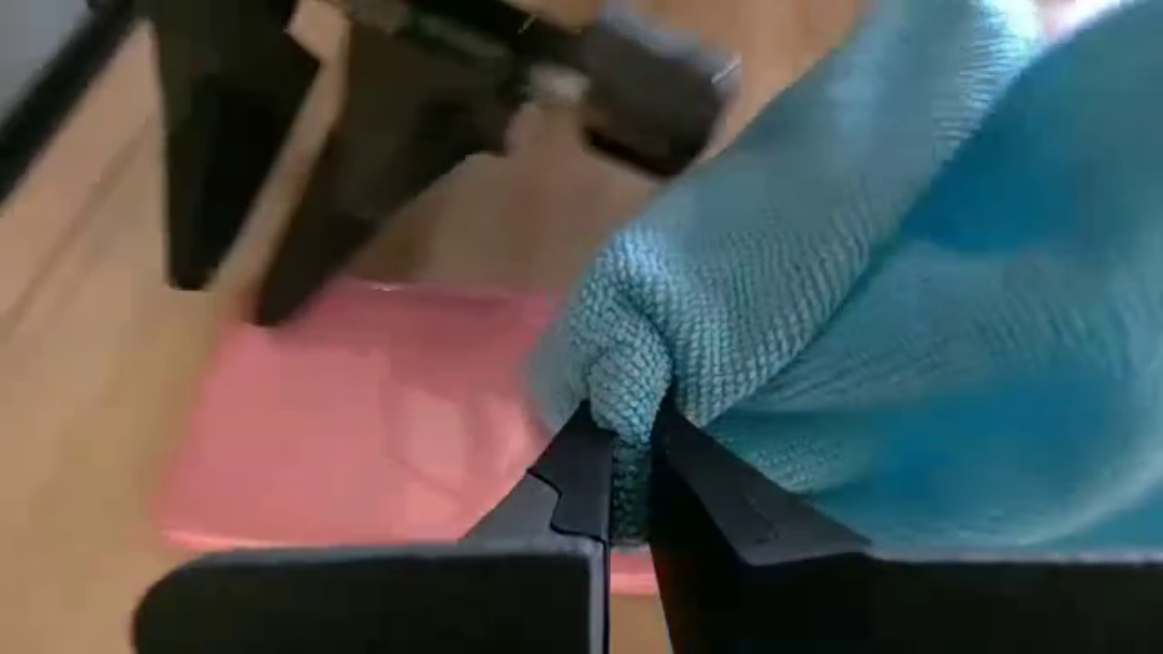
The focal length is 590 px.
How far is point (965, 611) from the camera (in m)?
0.035
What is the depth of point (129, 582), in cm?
13.1
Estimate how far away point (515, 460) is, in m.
0.151
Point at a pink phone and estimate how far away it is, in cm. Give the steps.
Pixel: (364, 436)
Opposite edges: (193, 415), (527, 415)
Span in pixels = 527 - 193 = 334 px
Physical span ≈ 8.7 cm
Distance from the camera = focal length · physical span / span in pixels = 590 · 8.7 / 334 = 15.4 cm
